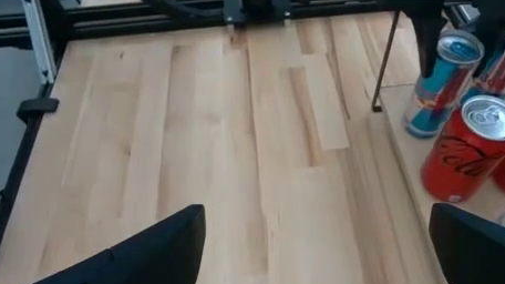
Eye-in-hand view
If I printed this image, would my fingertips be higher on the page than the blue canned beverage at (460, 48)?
No
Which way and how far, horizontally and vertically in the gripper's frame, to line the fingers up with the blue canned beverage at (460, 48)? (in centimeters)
Right: 17.0 cm; up: 3.0 cm
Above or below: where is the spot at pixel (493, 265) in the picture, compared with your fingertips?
Below
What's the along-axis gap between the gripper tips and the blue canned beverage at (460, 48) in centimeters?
29.4 cm
